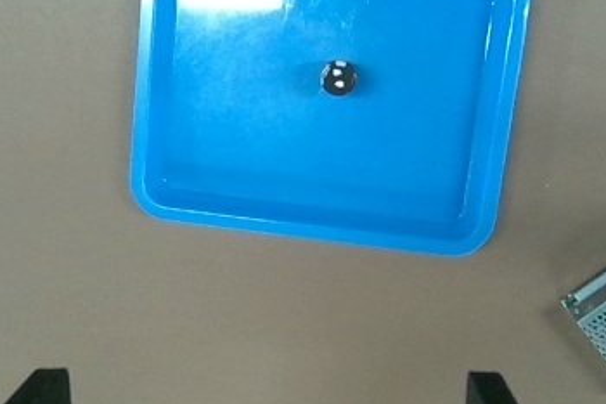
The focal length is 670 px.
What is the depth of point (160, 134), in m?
0.627
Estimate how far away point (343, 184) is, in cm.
63.3
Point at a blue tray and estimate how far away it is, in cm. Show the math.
Pixel: (248, 139)
Edges: (137, 70), (510, 109)
Size in the image = √((510 − 137)² + (109 − 70)²) = 375 px
Real size ≈ 33.4 cm
Depth = focal length × real size ÷ size in the image = 670 × 33.4 ÷ 375 = 59.7 cm
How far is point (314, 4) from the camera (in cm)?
60.7
